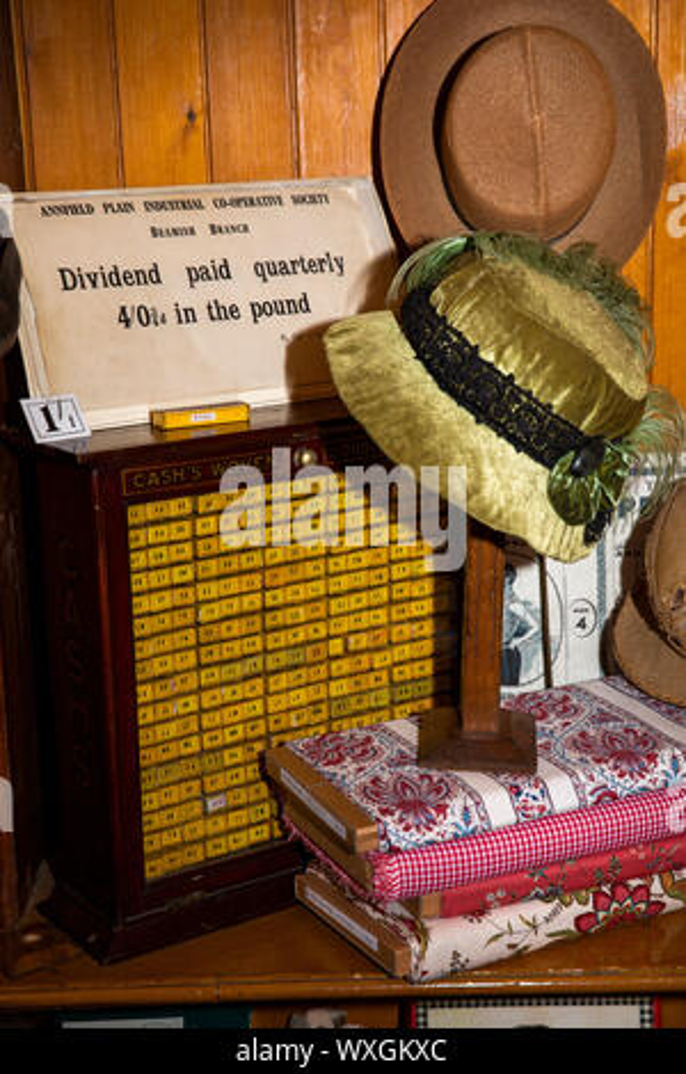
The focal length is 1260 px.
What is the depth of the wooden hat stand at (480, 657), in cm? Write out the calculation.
Edges: (471, 521), (471, 770)
Actual span ~ 27.5 cm
Apparent span = 770 - 521 = 249 px
Depth = focal length * actual span / apparent span = 1260 * 27.5 / 249 = 139.2 cm
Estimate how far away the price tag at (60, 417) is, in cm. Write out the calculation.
Edges: (25, 420), (85, 420)
Actual span ~ 6.3 cm
Apparent span = 85 - 25 = 60 px
Depth = focal length * actual span / apparent span = 1260 * 6.3 / 60 = 132.3 cm
